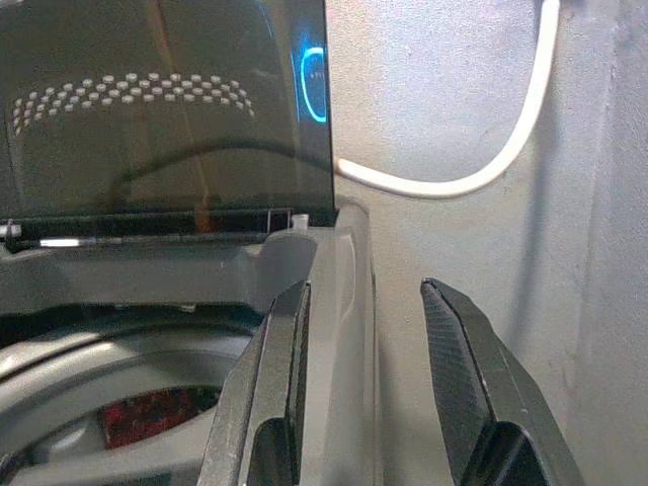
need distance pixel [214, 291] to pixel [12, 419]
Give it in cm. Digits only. 28.2
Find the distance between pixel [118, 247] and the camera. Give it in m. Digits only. 0.452
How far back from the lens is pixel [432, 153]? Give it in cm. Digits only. 59.4
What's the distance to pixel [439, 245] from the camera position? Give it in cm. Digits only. 62.1
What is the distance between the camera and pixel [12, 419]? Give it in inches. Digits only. 18.2
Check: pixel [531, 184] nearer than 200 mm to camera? No
